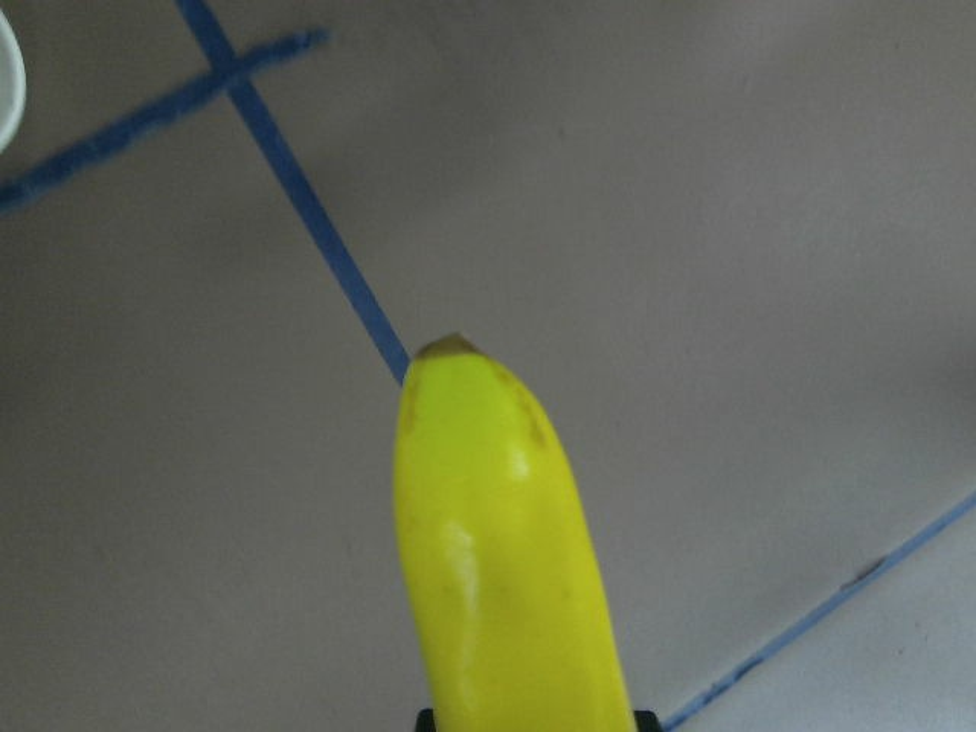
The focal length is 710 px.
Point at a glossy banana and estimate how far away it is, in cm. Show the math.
Pixel: (496, 549)
Endpoints: (402, 564), (584, 524)
Apparent span = sqrt((584 - 402)^2 + (564 - 524)^2) = 186 px
Physical span ≈ 4.3 cm
Distance from the camera = focal length * physical span / apparent span = 710 * 4.3 / 186 = 16.4 cm
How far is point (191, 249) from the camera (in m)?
0.278
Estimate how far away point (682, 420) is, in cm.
36.7
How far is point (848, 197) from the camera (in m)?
0.360
